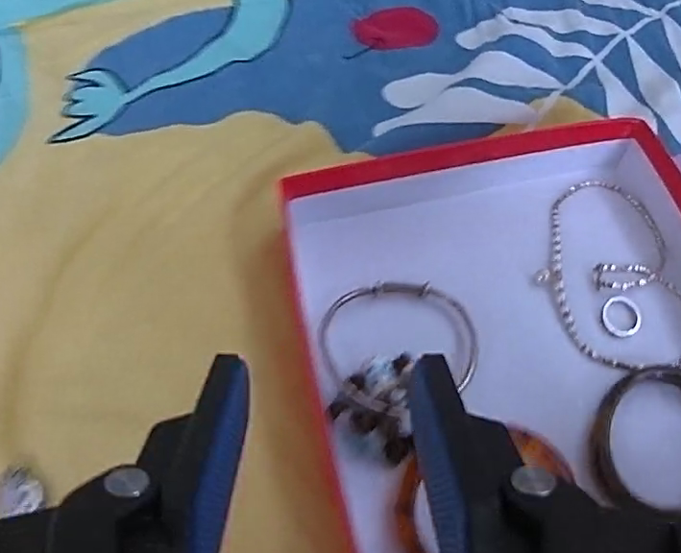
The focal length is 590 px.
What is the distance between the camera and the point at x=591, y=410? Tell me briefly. Estimated at 24.8 cm.
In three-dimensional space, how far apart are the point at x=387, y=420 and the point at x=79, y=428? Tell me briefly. Somewhere around 13.9 cm.
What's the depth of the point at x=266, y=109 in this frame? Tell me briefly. Close to 34.5 cm.
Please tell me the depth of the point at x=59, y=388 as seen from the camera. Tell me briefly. Estimated at 25.7 cm.
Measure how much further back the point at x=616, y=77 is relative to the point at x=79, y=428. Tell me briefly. by 11.6 cm
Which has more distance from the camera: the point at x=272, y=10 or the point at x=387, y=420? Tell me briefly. The point at x=272, y=10 is deeper.
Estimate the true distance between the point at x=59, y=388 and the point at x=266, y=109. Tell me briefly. My estimate is 20.0 cm.
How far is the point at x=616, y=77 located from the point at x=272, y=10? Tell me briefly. My estimate is 25.7 cm.
